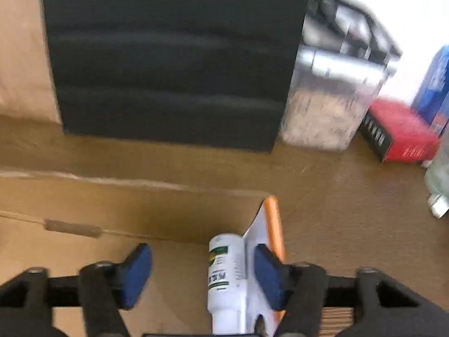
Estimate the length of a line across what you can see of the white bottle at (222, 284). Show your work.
Real span ≈ 2.8 cm
Opposite edges: (208, 284), (246, 284)
Apparent span = 246 − 208 = 38 px
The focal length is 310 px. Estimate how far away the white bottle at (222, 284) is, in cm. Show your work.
Distance = focal length × real span ÷ apparent span = 310 × 2.8 ÷ 38 = 22.8 cm
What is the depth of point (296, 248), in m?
0.266
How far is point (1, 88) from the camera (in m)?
0.345
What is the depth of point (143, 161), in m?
0.334
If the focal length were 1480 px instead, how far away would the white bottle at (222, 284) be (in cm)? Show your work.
Distance = focal length × real span ÷ apparent span = 1480 × 2.8 ÷ 38 = 109.1 cm
